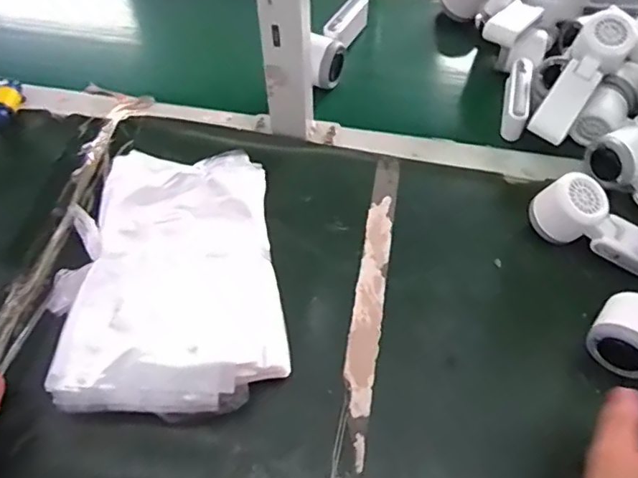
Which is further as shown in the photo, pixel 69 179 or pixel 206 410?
pixel 69 179

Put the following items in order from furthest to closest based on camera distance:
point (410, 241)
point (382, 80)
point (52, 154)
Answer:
point (382, 80)
point (52, 154)
point (410, 241)

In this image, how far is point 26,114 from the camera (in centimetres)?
65.2

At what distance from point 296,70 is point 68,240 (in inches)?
10.92

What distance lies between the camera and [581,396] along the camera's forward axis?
1.522 feet

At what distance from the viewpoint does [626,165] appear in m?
0.556

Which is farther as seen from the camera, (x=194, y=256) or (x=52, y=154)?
(x=52, y=154)

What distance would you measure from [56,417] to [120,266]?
0.132 m

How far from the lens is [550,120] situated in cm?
57.8

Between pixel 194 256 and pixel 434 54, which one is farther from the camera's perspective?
pixel 434 54

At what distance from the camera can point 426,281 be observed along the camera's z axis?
21.04 inches

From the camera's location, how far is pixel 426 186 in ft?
1.947

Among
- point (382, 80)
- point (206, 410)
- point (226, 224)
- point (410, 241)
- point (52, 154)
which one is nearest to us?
point (206, 410)

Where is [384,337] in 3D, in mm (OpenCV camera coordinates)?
(61, 92, 503)

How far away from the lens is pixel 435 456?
45.5 cm

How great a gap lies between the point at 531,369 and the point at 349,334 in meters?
0.168

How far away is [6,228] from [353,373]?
14.96 inches

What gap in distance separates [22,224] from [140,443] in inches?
10.47

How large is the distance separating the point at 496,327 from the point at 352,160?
23.6cm

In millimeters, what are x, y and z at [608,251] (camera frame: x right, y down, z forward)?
(285, 12, 521)

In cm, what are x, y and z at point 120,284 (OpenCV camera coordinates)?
(-16.4, 3.8, 46.5)

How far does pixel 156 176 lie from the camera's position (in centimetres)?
52.6

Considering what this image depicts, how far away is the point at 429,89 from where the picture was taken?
0.723 meters
